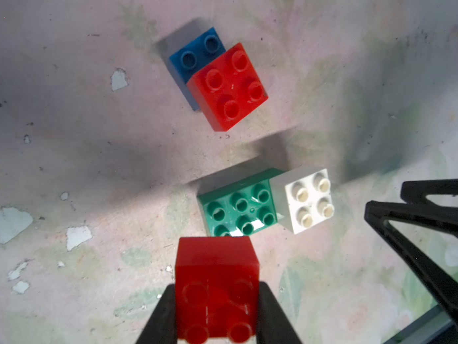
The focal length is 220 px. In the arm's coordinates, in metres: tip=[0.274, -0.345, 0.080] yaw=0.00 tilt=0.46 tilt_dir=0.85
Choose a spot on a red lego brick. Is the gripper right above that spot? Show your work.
Red lego brick: pixel (215, 262)
Where the gripper would land: (216, 285)
Error right in the picture ≈ -0.004 m
Error up in the picture ≈ 0.018 m
Picture right, in the arm's axes = (cos(yaw), sin(yaw)) = (cos(0.00), sin(0.00)) = (1.000, 0.000)
Picture up, in the arm's axes = (-sin(yaw), cos(yaw)) = (0.000, 1.000)
Move = error right × picture right + error up × picture up = -0.004 × (1.000, 0.000) + 0.018 × (0.000, 1.000) = (-0.004, 0.018) m
Target = tip + move = (0.274, -0.345) + (-0.004, 0.018) = (0.270, -0.327) m
Length of the move = √((-0.004)² + 0.018²) = 0.018 m
Lined up (within 0.02 m)? 0.018 < 0.02, so yes
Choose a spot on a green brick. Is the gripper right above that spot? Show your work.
Green brick: pixel (238, 206)
Where the gripper would land: (216, 285)
Error right in the picture ≈ 0.029 m
Error up in the picture ≈ 0.015 m
Picture right, in the arm's axes = (cos(yaw), sin(yaw)) = (cos(0.00), sin(0.00)) = (1.000, 0.000)
Picture up, in the arm's axes = (-sin(yaw), cos(yaw)) = (0.000, 1.000)
Move = error right × picture right + error up × picture up = 0.029 × (1.000, 0.000) + 0.015 × (0.000, 1.000) = (0.029, 0.015) m
Target = tip + move = (0.274, -0.345) + (0.029, 0.015) = (0.303, -0.330) m
Length of the move = √(0.029² + 0.015²) = 0.033 m
Lined up (within 0.02 m)? 0.033 ≥ 0.02, so no
